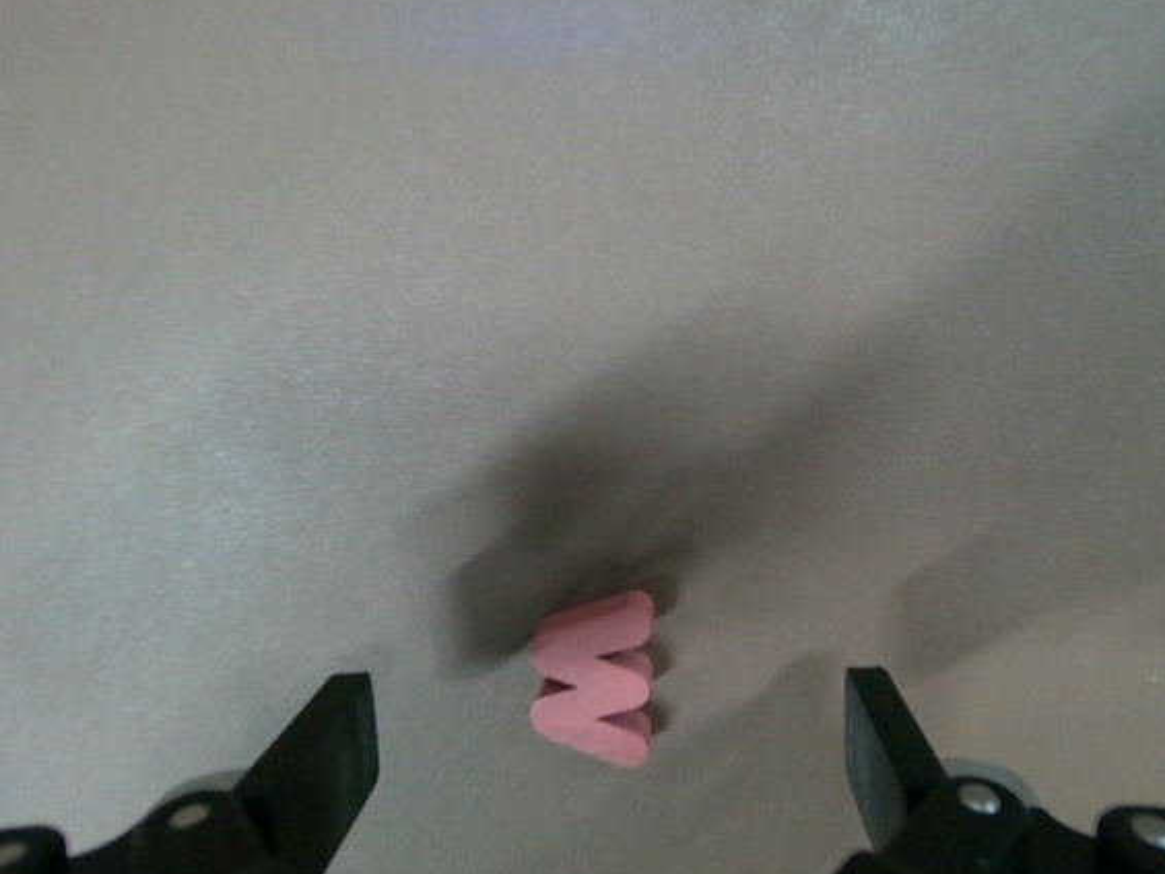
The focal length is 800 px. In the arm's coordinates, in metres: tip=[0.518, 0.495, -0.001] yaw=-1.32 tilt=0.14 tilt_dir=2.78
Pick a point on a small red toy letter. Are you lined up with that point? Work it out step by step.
Small red toy letter: pixel (592, 664)
Where the gripper would land: (611, 681)
Error right in the image ≈ -0.002 m
Error up in the image ≈ 0.007 m
Image right, in the arm's axes = (cos(yaw), sin(yaw)) = (cos(-1.32), sin(-1.32)) = (0.248, -0.969)
Image up, in the arm's axes = (-sin(yaw), cos(yaw)) = (0.969, 0.248)
Move = error right · image right + error up · image up = -0.002 · (0.248, -0.969) + 0.007 · (0.969, 0.248) = (0.006, 0.004) m
New position = tip + move = (0.518, 0.495) + (0.006, 0.004) = (0.524, 0.499) m
Length of the move = √(0.006² + 0.004²) = 0.007 m
Lined up (within 0.02 m)? 0.007 < 0.02, so yes
